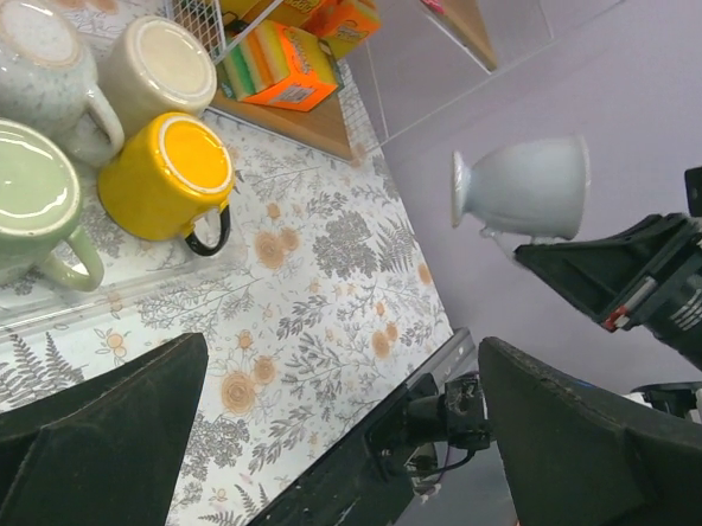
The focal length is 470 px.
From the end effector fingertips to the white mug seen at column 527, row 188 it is 26.2 cm.
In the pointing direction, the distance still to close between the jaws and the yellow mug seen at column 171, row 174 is 21.3 cm.
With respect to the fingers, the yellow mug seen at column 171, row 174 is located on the left.
